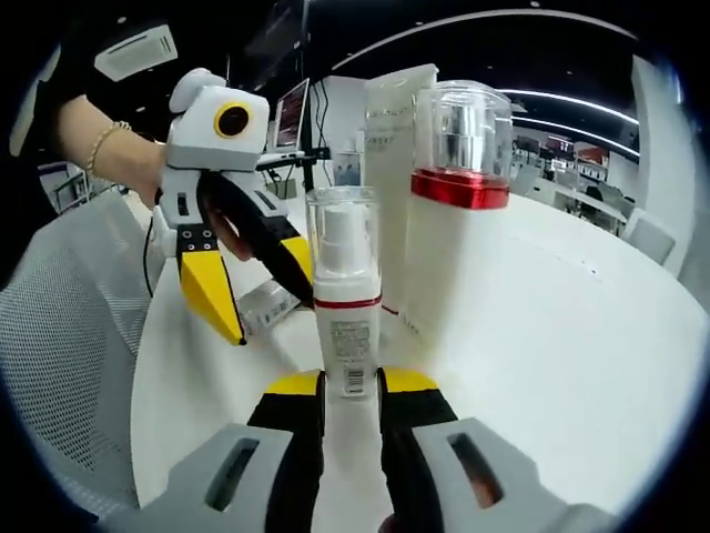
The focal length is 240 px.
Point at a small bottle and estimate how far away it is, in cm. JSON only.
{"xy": [341, 211], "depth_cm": 7.2}
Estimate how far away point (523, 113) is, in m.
3.615
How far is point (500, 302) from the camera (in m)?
0.210
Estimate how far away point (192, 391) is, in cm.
12.9
